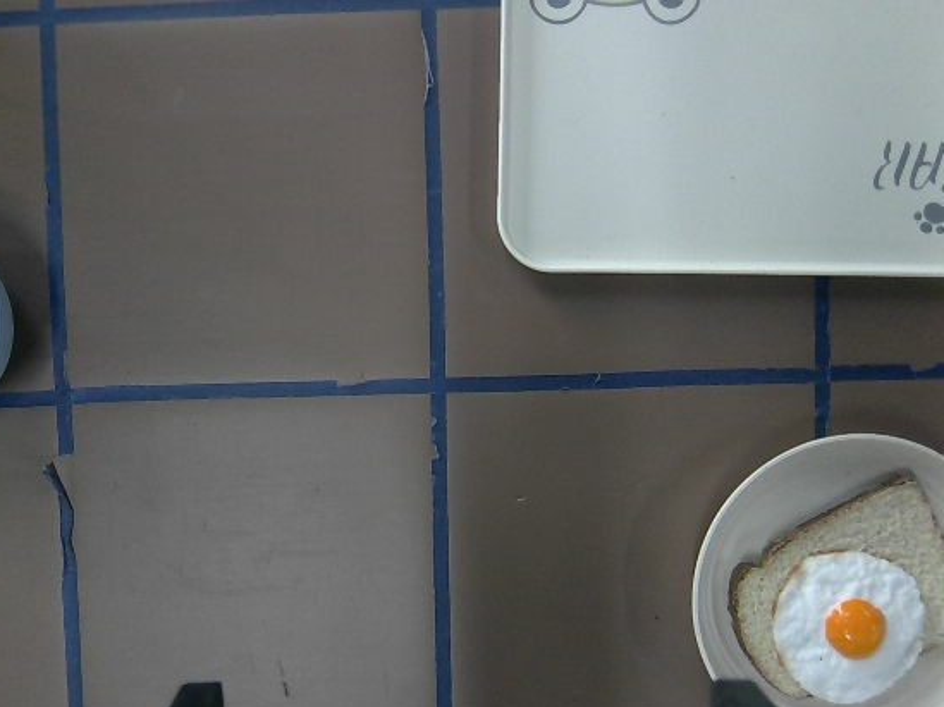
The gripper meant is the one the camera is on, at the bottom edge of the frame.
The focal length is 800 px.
**fingertips to the bread, forward component along the gripper's pointing direction only in centimeters? Leave out the unit.**
31.8

**Tell me the sideways distance I'd have to cover to line up with the bread. In centimeters, please. Leave out the unit. Count right as positive.**
28.4

